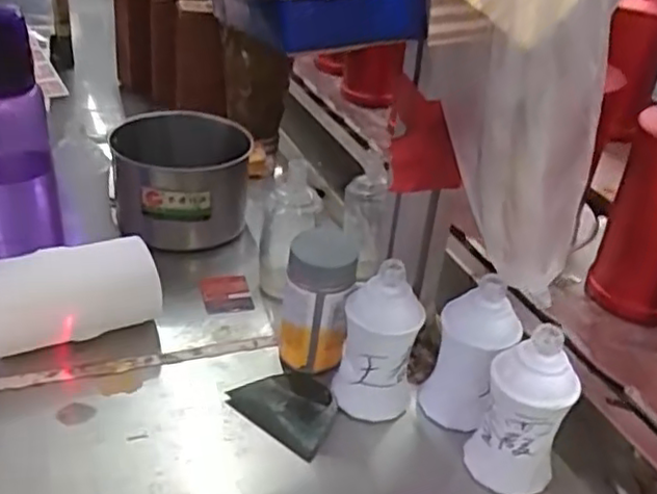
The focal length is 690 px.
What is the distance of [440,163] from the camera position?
507 mm

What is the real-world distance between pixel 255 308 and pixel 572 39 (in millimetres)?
356

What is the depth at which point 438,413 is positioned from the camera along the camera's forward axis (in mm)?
527

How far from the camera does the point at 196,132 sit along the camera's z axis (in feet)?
2.42

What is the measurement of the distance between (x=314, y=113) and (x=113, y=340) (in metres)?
0.45

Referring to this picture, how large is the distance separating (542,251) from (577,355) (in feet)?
0.57

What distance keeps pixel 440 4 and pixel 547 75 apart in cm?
7.0

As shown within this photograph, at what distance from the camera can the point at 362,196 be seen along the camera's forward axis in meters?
0.63

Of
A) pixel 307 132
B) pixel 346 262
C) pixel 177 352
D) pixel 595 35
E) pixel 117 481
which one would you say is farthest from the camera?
pixel 307 132

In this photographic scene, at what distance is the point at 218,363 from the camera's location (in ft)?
1.82

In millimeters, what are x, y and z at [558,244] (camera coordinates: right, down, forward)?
(126, -1, 386)

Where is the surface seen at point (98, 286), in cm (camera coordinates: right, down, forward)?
(-18.4, 3.2, 55.1)

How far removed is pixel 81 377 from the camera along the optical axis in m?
0.52

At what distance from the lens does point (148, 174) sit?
637 mm

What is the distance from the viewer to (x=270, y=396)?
1.688 ft

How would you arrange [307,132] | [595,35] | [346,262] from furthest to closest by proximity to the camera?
[307,132] → [346,262] → [595,35]

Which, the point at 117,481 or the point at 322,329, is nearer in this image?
the point at 117,481

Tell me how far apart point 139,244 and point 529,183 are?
1.089 feet

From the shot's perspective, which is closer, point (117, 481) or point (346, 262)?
point (117, 481)

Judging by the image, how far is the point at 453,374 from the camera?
0.50m

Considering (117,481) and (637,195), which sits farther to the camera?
(637,195)

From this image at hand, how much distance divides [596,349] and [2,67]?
0.51 meters

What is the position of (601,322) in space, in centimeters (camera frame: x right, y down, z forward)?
(23.3, 6.6, 59.6)
